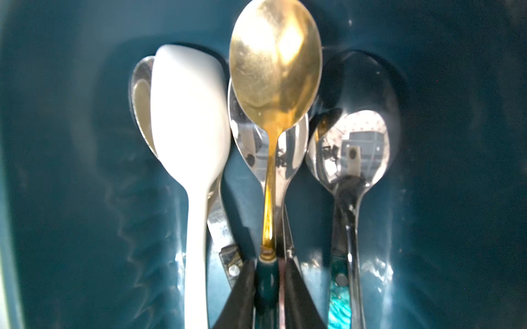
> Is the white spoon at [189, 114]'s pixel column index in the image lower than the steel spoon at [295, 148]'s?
yes
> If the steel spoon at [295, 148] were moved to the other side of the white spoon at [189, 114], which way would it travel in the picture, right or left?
left
